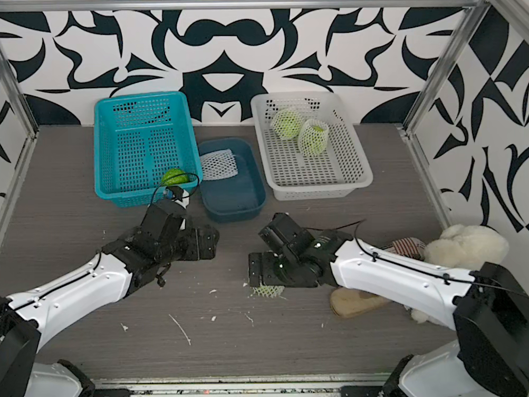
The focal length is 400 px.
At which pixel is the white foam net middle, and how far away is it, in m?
(312, 138), 1.102 m
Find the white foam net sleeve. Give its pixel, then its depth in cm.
(286, 122), 113.7 cm
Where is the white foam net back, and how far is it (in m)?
(220, 163), 1.084 m
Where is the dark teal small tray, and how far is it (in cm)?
(233, 182), 110.6 cm
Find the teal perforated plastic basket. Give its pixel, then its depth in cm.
(139, 138), 119.5 cm
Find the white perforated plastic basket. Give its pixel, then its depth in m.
(311, 147), 1.116 m
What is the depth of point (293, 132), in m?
1.141
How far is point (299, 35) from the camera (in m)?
1.043
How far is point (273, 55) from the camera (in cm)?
108.7
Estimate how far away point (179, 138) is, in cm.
117.7
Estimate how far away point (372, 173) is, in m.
0.990
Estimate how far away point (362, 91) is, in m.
1.191
